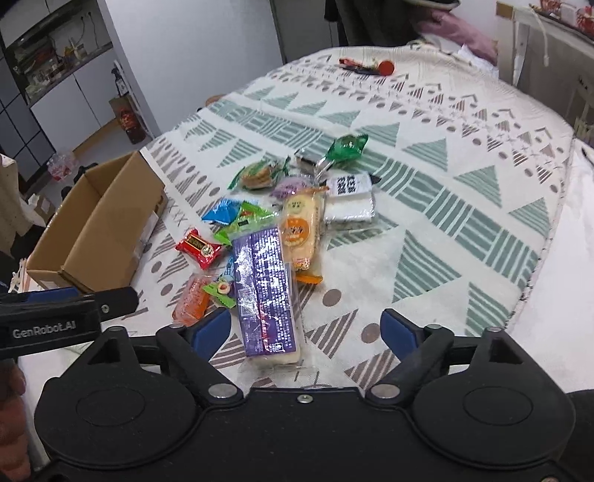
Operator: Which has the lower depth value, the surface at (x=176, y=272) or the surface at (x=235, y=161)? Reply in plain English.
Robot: Comparing the surface at (x=176, y=272) and the surface at (x=235, y=161), the smaller distance from the camera belongs to the surface at (x=176, y=272).
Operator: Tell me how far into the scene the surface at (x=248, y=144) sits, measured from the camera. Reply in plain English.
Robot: The scene depth at the surface at (x=248, y=144) is 43.8 centimetres.
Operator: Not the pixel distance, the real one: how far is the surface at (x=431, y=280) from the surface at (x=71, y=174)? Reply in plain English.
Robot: Between the surface at (x=431, y=280) and the surface at (x=71, y=174), the distance is 252.6 centimetres.
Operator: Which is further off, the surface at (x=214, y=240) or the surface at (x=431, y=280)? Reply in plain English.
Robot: Ranking the surface at (x=214, y=240) and the surface at (x=431, y=280) by depth, the farther comes out as the surface at (x=214, y=240).
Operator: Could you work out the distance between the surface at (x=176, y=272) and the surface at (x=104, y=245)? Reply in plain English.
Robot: The real-world distance between the surface at (x=176, y=272) and the surface at (x=104, y=245) is approximately 9.6 centimetres.
